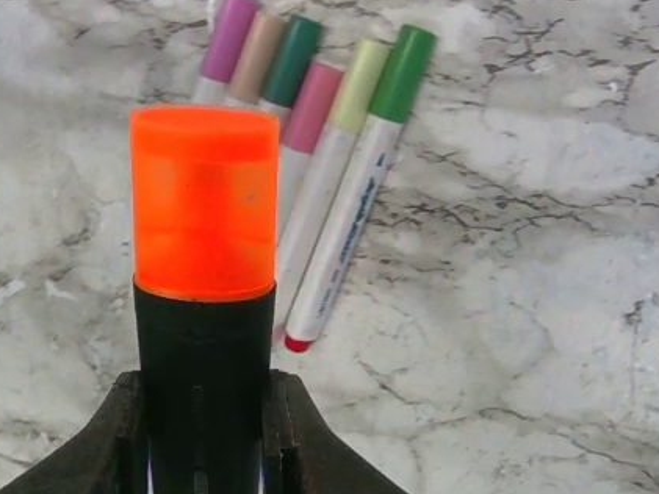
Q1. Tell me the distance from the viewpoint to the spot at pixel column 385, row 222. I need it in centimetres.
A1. Maybe 25.3 cm.

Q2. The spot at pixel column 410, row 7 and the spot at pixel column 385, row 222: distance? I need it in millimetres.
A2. About 73 mm apart.

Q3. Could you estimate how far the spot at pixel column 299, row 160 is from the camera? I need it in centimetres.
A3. Depth: 24.7 cm.

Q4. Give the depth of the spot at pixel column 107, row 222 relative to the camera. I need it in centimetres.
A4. 28.1 cm from the camera.

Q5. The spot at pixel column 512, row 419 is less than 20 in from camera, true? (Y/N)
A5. Y

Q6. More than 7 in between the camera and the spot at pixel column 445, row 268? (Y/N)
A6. Y

